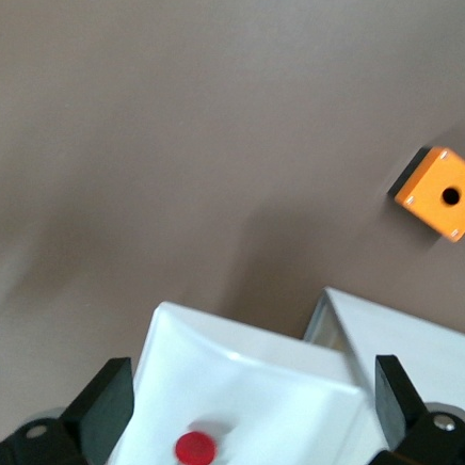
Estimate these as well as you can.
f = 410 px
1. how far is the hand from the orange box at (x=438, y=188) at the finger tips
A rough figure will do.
Estimated at 34 centimeters.
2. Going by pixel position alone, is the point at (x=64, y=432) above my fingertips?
No.
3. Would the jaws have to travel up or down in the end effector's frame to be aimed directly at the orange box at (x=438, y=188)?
The gripper should go up.
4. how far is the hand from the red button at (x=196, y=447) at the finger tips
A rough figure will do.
Estimated at 26 centimeters.
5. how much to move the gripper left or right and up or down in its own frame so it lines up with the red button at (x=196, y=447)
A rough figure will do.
It's 6 centimeters to the left and 17 centimeters down.
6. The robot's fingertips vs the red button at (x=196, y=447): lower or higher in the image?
The robot's fingertips are higher in the image.
